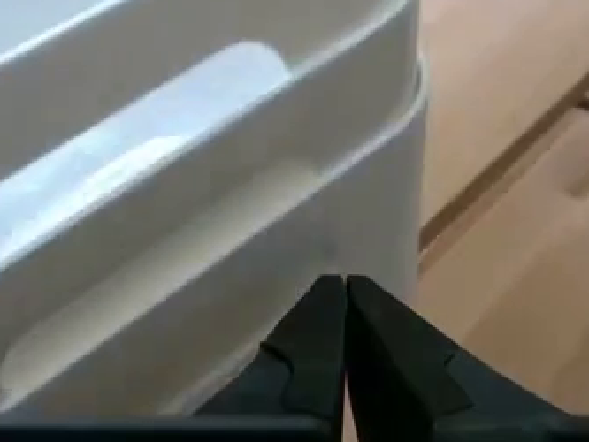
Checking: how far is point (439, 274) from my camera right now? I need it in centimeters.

Its depth is about 35.4 centimeters.

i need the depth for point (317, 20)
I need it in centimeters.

Roughly 9.6 centimeters from the viewpoint.

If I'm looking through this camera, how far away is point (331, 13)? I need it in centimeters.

It's roughly 9.7 centimeters from the lens.

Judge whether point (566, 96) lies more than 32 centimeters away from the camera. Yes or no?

No.

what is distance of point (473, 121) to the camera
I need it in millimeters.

About 219 millimeters from the camera.

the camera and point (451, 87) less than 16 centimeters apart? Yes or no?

No.

